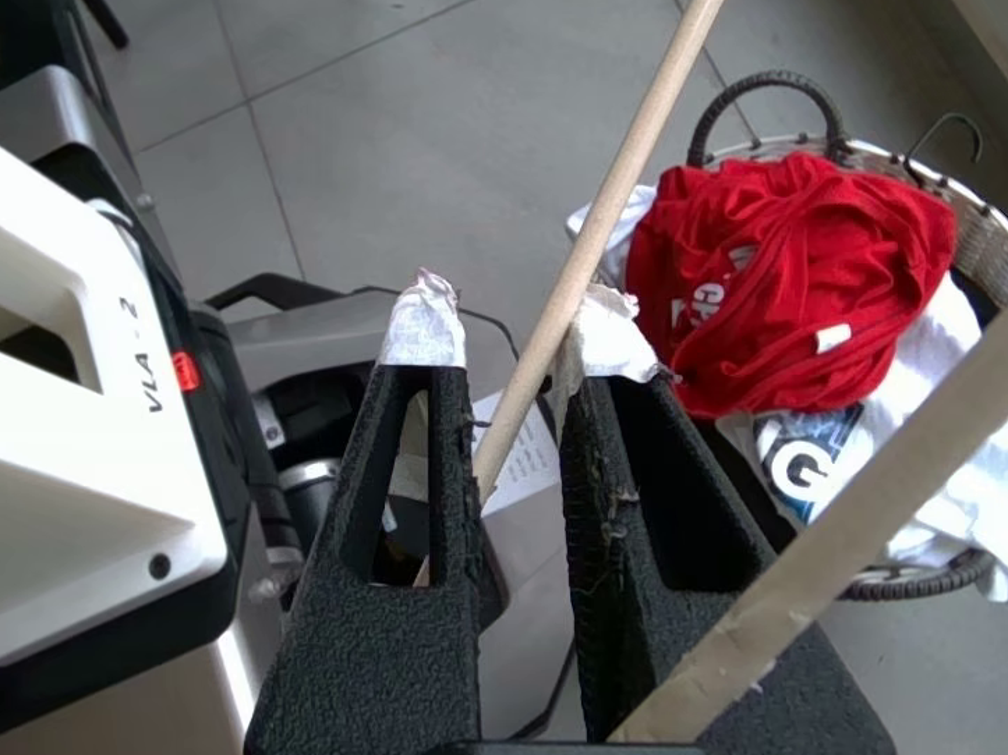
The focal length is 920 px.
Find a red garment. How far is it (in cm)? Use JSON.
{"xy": [792, 248], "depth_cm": 67.9}
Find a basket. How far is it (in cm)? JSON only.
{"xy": [996, 259], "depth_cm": 74.3}
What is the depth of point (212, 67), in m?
1.464
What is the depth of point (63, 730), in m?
0.393
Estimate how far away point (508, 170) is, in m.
1.256
